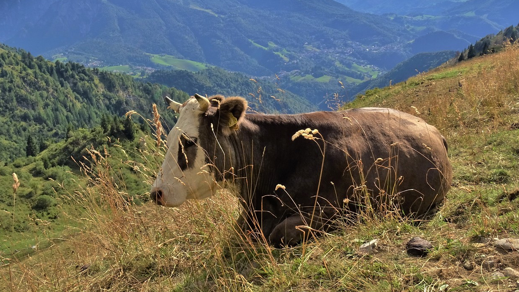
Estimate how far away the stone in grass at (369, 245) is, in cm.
373.8
